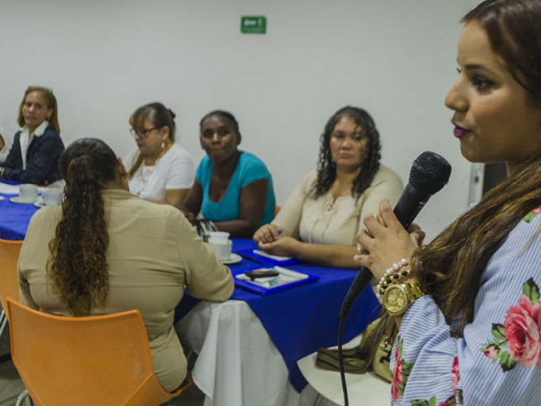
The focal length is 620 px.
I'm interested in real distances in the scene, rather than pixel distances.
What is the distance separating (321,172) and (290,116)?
1.84 metres

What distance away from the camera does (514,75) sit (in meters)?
0.74

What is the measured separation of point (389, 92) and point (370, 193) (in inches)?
65.7

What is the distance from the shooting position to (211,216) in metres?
3.42

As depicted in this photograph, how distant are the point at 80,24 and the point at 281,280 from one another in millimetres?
4747

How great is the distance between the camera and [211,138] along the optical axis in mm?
3328

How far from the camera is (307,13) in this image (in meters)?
4.45

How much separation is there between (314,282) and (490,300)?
1.44 m

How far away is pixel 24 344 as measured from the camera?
184cm

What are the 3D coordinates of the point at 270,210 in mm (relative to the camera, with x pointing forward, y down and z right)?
(3447, 43, -3)

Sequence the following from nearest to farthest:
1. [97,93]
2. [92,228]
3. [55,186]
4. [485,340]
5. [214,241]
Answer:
1. [485,340]
2. [92,228]
3. [214,241]
4. [55,186]
5. [97,93]

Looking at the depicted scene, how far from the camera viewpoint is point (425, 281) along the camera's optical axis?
855mm

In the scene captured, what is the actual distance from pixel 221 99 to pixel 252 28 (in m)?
0.62

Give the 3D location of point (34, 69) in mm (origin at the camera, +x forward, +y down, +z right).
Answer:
(6526, -1428, -2528)

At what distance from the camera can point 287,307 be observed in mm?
2037

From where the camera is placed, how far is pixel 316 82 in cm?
444

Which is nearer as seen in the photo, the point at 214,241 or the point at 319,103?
the point at 214,241

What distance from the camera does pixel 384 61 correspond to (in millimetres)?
4092

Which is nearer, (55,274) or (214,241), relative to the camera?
(55,274)

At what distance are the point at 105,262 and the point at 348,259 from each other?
3.18 feet

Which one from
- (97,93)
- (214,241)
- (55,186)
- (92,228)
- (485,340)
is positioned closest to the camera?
(485,340)

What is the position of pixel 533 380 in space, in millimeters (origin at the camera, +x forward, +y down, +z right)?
(700, 198, 292)

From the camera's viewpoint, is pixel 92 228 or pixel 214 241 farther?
pixel 214 241
